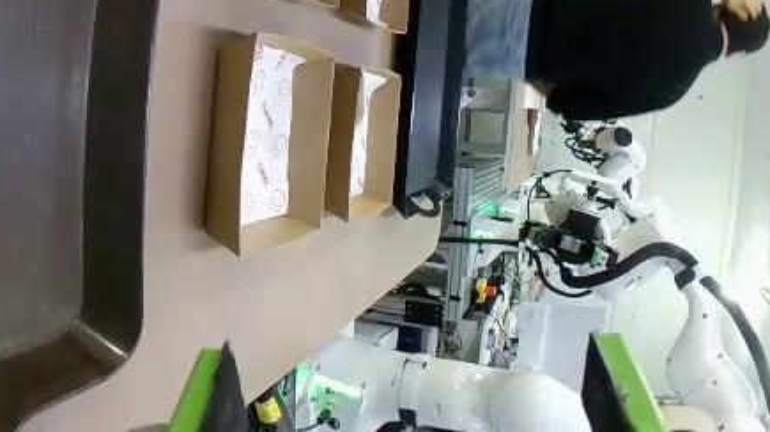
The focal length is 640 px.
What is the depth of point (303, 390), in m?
0.92
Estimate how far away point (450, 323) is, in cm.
273.0
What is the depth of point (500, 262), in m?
3.17
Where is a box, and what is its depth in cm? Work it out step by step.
Position in the image: (310, 94)
Edge pixels: (261, 250), (278, 36)
Apparent size = sqrt((278 - 261)**2 + (250 - 36)**2) = 215 px
Actual size ~ 15.7 cm
Depth = focal length * actual size / apparent size = 640 * 15.7 / 215 = 46.7 cm
